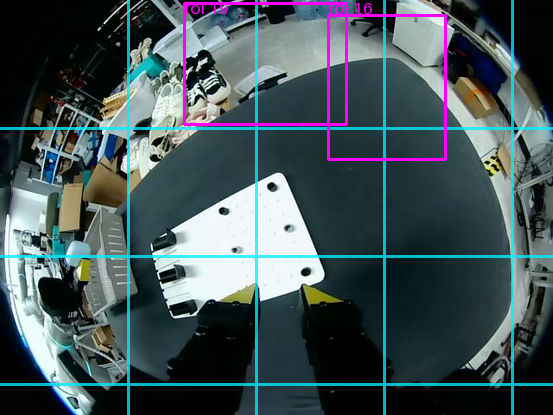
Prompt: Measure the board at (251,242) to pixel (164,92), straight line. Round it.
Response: 93 cm.

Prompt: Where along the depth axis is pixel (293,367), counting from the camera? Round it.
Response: 22 cm.

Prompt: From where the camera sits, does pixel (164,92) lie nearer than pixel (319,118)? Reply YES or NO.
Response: NO.

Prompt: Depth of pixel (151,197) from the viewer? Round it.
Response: 33 cm.

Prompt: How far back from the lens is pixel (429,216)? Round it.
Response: 20 cm.

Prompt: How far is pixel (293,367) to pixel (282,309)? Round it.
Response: 11 cm.

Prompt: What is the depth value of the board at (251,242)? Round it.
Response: 25 cm.

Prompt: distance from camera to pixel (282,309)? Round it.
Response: 23 cm.

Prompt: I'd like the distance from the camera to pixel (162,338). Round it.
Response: 28 cm.

